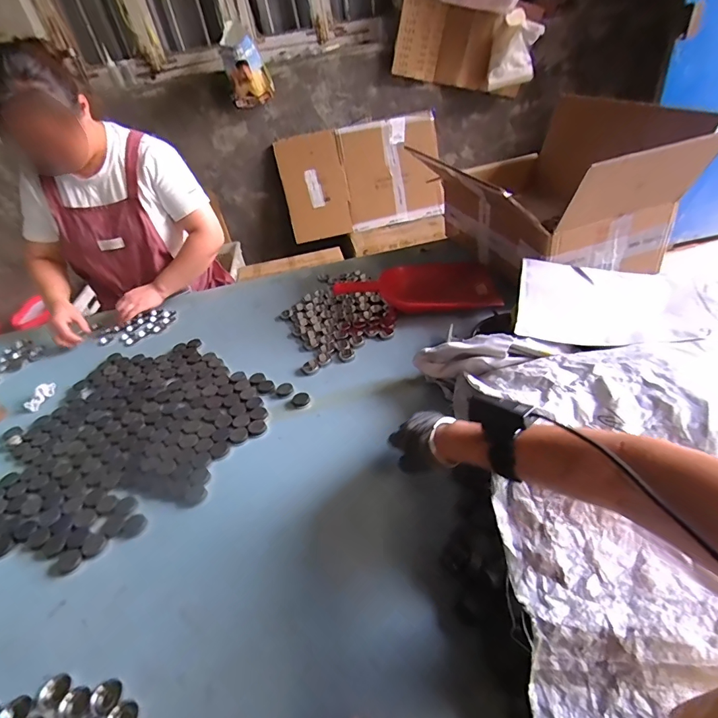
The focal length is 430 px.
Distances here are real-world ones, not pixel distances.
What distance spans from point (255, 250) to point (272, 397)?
1797 millimetres

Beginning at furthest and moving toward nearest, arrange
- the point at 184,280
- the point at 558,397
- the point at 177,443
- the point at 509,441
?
the point at 184,280, the point at 177,443, the point at 558,397, the point at 509,441

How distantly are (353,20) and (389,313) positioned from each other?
1772 mm

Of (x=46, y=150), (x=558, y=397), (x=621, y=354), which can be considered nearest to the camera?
(x=558, y=397)

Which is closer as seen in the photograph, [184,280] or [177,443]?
[177,443]

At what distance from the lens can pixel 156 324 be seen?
1169 mm

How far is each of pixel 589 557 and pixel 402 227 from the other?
191.2cm

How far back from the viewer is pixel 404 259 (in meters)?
1.394

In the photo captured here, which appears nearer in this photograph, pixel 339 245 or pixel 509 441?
pixel 509 441

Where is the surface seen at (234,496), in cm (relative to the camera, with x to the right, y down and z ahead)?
(-19.6, 21.7, 67.6)

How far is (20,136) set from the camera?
926 millimetres

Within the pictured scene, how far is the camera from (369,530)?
60.3 cm

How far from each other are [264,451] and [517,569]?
44.5 cm

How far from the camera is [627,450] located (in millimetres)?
380

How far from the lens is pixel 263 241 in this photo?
95.42 inches

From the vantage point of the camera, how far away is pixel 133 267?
3.913ft

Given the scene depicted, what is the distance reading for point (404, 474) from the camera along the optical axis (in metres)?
0.629

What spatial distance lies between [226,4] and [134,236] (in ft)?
4.678

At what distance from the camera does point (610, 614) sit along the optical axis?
41.9cm

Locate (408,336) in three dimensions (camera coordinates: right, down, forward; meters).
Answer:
(0.113, -0.052, 0.982)

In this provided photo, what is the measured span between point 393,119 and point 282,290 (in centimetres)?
137.1

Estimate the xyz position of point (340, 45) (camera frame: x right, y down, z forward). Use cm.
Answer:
(-8.4, -145.2, 198.9)

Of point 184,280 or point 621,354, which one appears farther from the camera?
point 184,280
